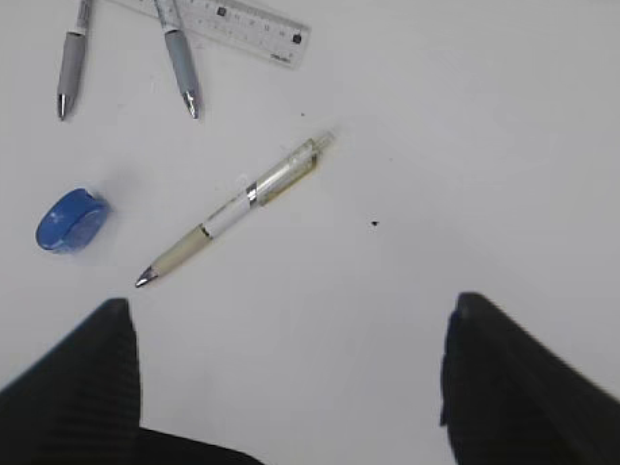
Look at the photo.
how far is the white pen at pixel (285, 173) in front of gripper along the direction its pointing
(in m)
0.264 m.
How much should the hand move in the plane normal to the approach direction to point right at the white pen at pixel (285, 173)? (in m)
Right by 0.004 m and down by 0.091 m.
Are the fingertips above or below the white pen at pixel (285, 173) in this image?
Below.
